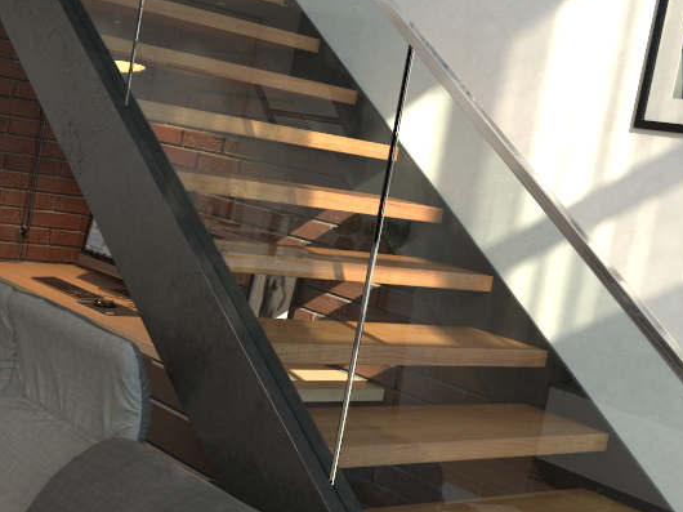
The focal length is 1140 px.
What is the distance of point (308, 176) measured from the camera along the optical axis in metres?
2.55

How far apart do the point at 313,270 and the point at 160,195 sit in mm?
579

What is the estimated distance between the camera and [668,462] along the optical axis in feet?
6.17

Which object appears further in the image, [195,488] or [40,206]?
[40,206]

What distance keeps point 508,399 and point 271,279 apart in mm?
718

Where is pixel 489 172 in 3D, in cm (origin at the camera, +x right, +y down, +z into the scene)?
(28, -16, 218)

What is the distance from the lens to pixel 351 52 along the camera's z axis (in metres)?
2.48

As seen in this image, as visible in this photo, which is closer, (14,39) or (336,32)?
(336,32)

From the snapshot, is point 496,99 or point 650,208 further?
point 496,99

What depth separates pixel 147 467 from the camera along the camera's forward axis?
2.52 meters

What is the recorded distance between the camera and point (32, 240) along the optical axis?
5.33 meters

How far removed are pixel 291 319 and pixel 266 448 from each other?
0.29 meters

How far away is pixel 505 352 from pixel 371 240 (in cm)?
41

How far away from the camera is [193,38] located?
291cm

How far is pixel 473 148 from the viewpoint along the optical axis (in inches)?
87.3

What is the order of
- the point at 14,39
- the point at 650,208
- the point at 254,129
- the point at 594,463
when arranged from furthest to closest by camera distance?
1. the point at 14,39
2. the point at 650,208
3. the point at 254,129
4. the point at 594,463

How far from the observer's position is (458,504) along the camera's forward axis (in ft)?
7.16

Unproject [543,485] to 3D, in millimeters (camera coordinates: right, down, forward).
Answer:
(353, 404, 2048)

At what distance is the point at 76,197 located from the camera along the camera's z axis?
215 inches

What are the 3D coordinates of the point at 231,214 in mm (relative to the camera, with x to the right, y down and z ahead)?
(-266, -100, 2747)

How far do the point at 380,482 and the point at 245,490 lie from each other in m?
0.39

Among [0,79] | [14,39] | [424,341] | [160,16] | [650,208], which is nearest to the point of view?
[424,341]

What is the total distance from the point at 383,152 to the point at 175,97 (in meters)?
0.79
